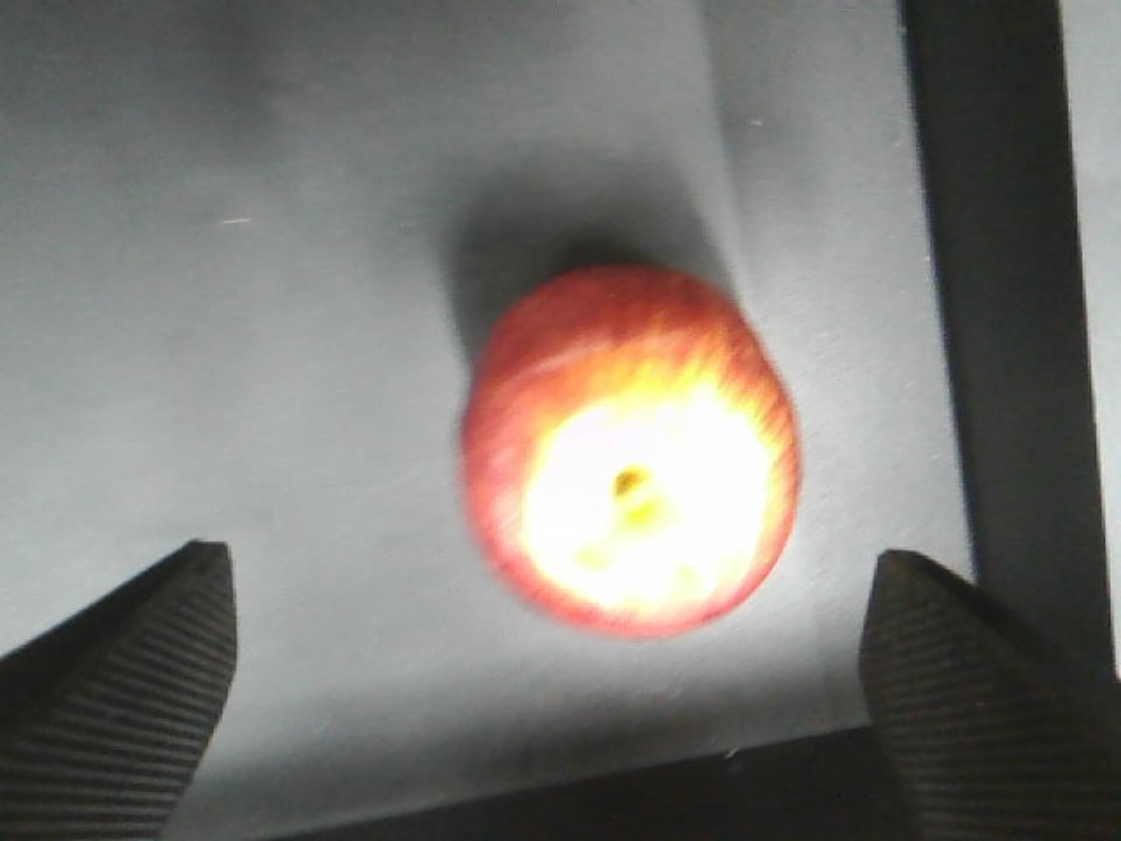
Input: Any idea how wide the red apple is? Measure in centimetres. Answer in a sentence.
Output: It's about 6.8 centimetres across.
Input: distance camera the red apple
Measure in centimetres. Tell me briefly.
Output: Depth: 16.5 centimetres.
